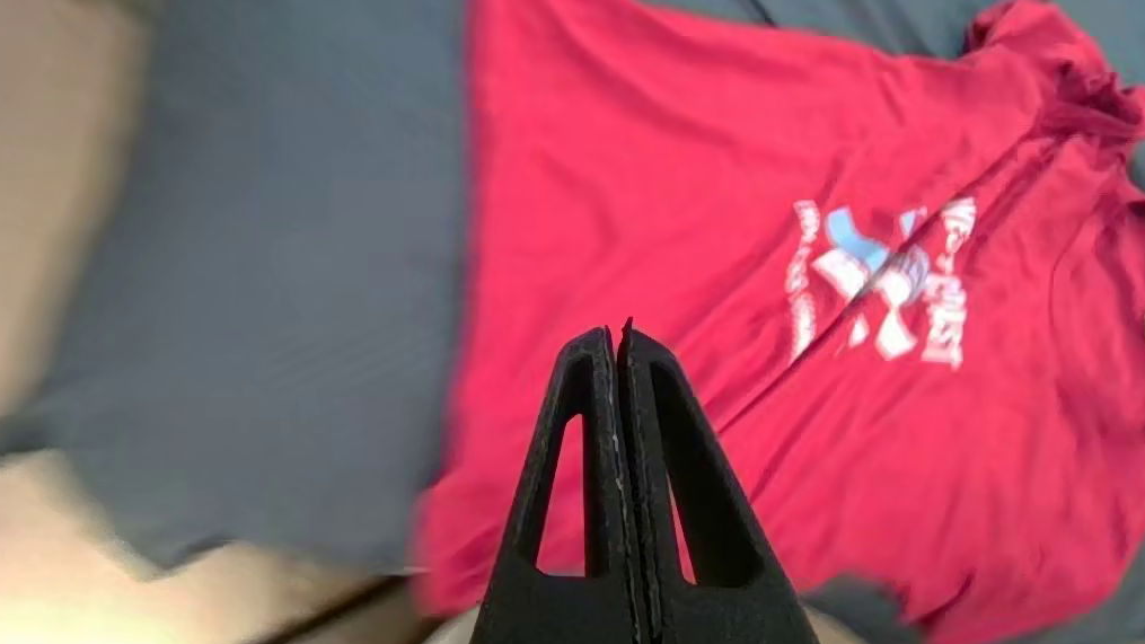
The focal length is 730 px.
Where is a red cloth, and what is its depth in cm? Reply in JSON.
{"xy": [736, 170], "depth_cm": 45.0}
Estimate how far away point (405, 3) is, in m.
0.400
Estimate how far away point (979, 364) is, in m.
0.487
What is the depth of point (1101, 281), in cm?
54.4
